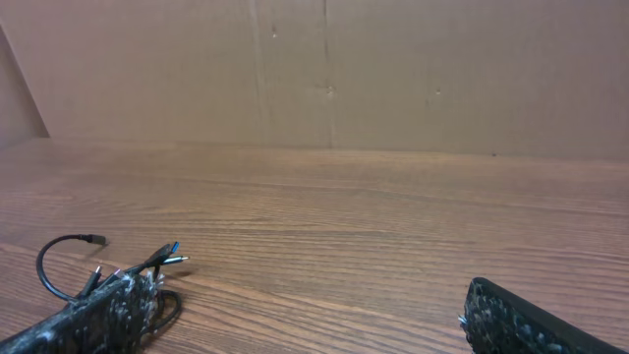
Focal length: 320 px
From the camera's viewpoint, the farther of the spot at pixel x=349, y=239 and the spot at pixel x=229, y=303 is the spot at pixel x=349, y=239.
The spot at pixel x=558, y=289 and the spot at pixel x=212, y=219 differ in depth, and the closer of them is the spot at pixel x=558, y=289.
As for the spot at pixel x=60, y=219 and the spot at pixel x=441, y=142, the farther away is the spot at pixel x=441, y=142.
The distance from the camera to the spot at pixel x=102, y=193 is 56 cm.
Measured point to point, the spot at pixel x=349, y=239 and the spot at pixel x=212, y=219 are 20 cm apart.
